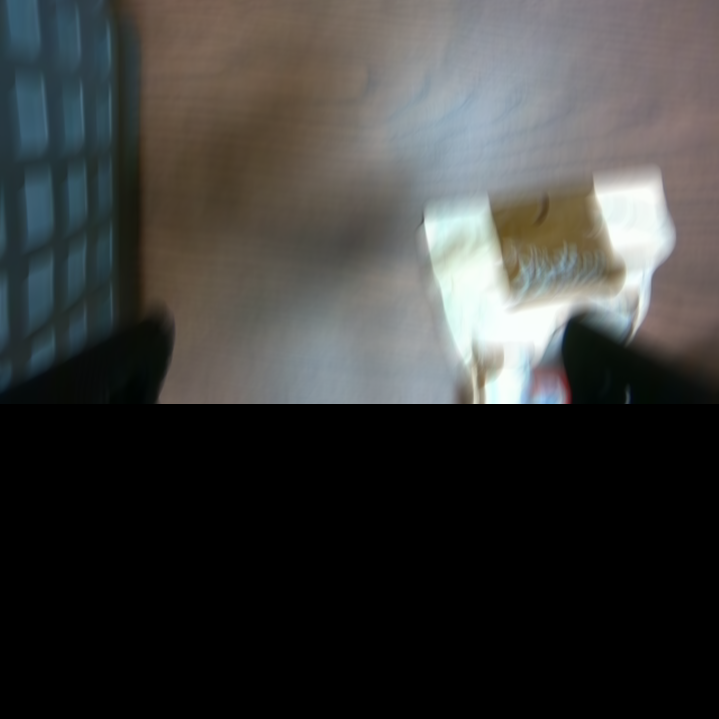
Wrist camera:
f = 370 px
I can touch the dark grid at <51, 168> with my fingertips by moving 13 centimetres to the left, 2 centimetres up and 7 centimetres forward.
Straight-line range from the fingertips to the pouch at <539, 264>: 20 centimetres.
